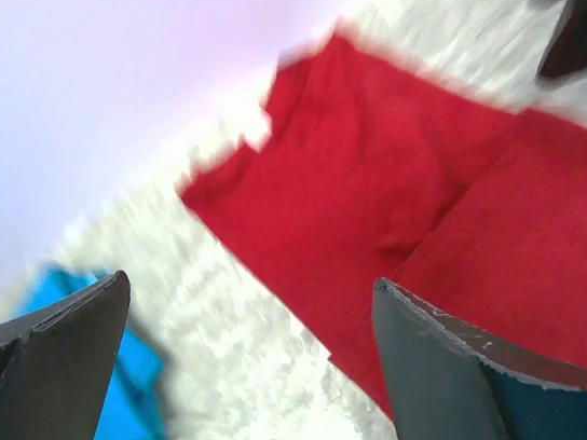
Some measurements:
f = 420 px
Prompt: The red cloth at (371, 152) — left of the gripper or not? Answer yes or no.
Response: no

Prompt: How far into the scene is the red cloth at (371, 152), counting from the camera, in m? Reply in plain English.
Response: 0.374 m or so.

